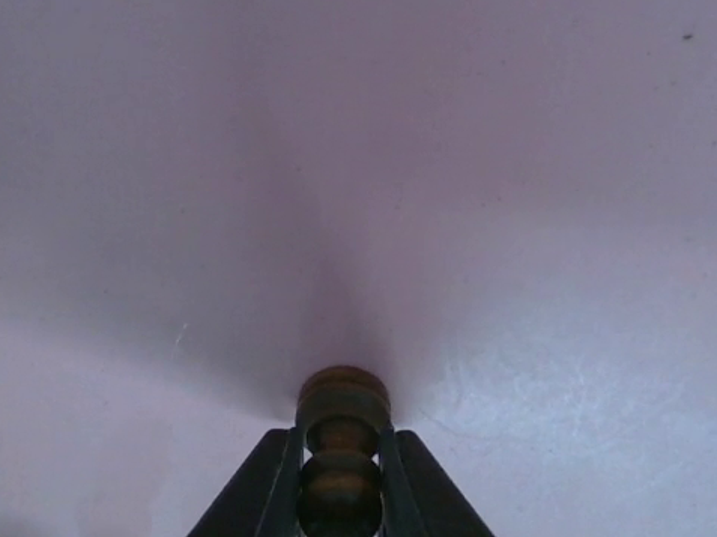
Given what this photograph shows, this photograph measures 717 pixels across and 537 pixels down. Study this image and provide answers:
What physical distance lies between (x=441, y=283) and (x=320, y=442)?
0.102 ft

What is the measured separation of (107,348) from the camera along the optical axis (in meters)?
0.099

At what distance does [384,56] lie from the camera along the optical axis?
0.257 feet

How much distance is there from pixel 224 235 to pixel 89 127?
2.5 cm

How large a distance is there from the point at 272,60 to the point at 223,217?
0.024 m

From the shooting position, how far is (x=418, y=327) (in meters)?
0.096

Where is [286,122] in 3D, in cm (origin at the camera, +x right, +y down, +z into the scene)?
(-1.0, -2.1, 8.2)

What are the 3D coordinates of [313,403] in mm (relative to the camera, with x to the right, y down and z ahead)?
(-7, 22, 97)

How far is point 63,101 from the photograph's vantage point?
0.081 m

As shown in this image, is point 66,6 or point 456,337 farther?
point 456,337

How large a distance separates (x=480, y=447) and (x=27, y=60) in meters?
0.095

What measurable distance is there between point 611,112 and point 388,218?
0.034 m

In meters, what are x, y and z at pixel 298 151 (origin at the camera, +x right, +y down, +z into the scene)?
(-0.009, -0.017, 0.084)

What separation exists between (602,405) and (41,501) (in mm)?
107

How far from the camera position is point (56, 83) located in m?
0.080

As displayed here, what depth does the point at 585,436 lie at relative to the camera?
0.104m

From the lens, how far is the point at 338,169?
0.085 meters

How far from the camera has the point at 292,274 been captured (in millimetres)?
92

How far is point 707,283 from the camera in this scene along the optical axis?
0.300 feet
